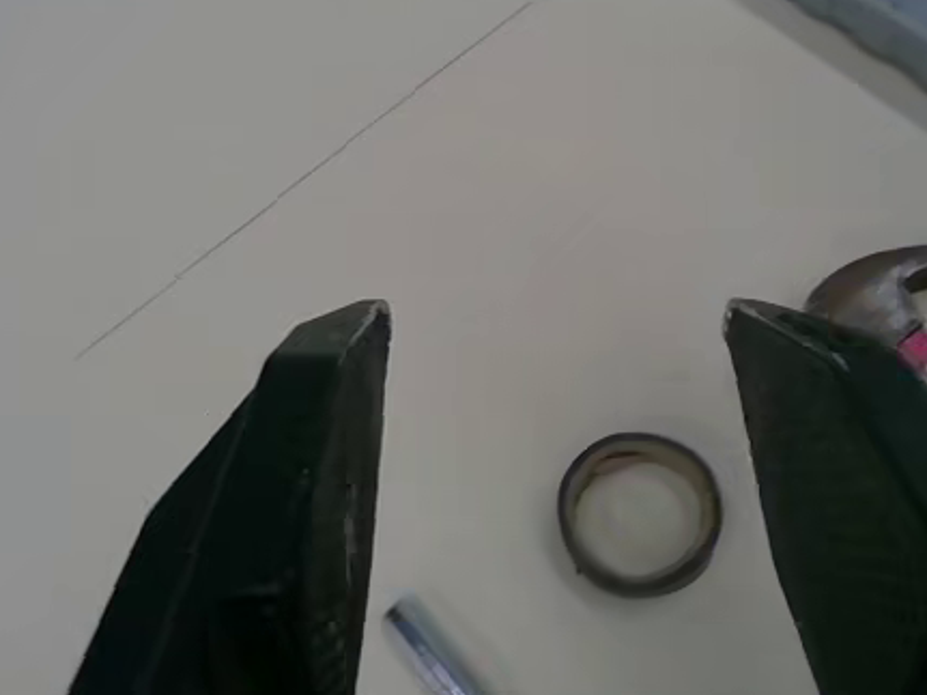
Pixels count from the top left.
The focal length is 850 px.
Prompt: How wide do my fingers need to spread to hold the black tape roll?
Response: 41 mm

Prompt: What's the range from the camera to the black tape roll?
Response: 229 mm

